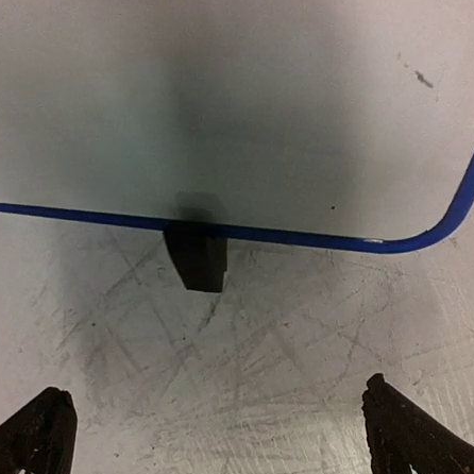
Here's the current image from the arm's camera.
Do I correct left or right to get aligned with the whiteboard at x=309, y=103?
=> From what I can see, right.
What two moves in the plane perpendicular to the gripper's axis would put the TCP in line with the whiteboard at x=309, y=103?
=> Shift 1.7 cm to the right and 7.9 cm up.
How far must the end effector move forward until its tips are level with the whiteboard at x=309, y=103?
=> About 1.3 cm along the axis.
